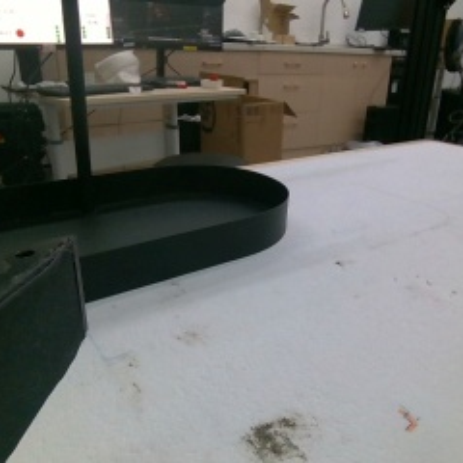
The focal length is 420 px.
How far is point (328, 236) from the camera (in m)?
0.34
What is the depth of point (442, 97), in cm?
333.6
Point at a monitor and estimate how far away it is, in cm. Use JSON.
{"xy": [170, 24], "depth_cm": 182.0}
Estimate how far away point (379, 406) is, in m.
0.18
